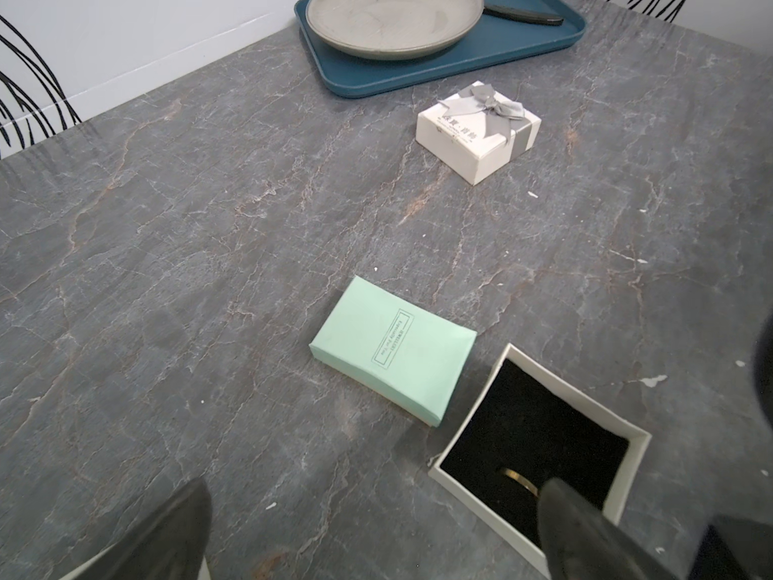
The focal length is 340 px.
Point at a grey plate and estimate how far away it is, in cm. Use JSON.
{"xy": [394, 16], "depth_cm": 40.9}
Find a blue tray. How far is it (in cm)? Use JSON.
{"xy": [499, 53], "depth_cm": 36.2}
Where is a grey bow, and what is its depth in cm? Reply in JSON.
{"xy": [500, 108], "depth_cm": 29.0}
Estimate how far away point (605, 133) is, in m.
0.313
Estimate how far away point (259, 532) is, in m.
0.173
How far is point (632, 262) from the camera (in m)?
0.243
